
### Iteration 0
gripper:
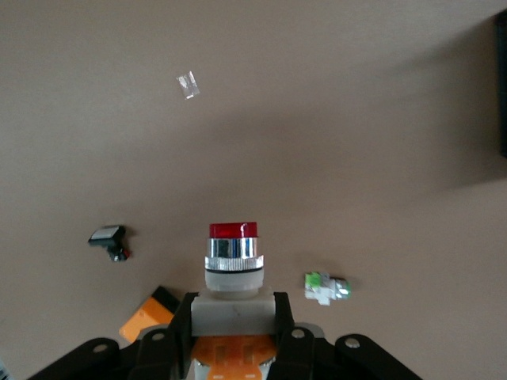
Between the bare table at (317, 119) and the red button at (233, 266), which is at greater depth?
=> the bare table
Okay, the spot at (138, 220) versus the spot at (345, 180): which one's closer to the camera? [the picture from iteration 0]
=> the spot at (345, 180)

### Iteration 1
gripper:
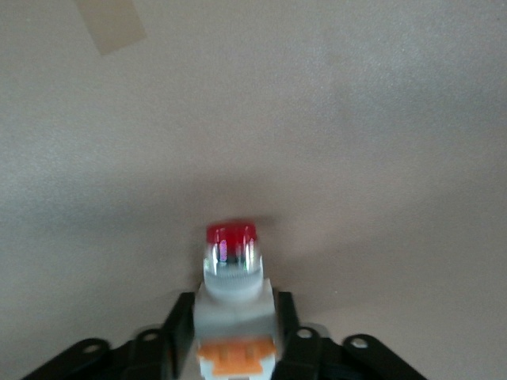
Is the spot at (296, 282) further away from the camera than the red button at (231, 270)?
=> yes
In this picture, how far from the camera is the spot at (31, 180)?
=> 147 mm
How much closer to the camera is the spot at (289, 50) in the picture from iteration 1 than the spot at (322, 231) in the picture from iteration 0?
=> 297 mm
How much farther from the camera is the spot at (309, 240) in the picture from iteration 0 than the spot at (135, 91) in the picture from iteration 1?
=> 306 mm
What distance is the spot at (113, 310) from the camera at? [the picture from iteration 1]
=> 160 mm
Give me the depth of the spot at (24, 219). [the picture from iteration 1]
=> 150 mm
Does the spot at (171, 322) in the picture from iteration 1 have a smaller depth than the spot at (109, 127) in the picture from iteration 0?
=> yes
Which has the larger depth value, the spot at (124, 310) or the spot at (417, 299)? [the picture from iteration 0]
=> the spot at (124, 310)
